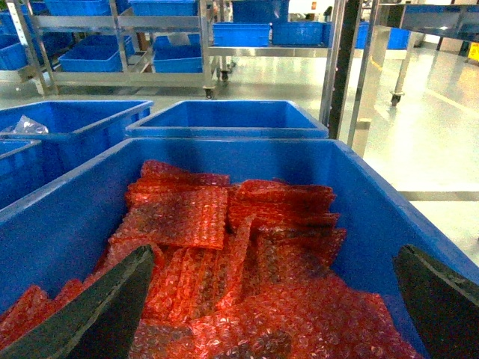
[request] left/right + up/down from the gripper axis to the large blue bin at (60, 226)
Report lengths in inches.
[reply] left by 7.6 inches, then down by 4.5 inches
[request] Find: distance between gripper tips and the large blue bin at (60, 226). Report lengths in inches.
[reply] approximately 10.8 inches
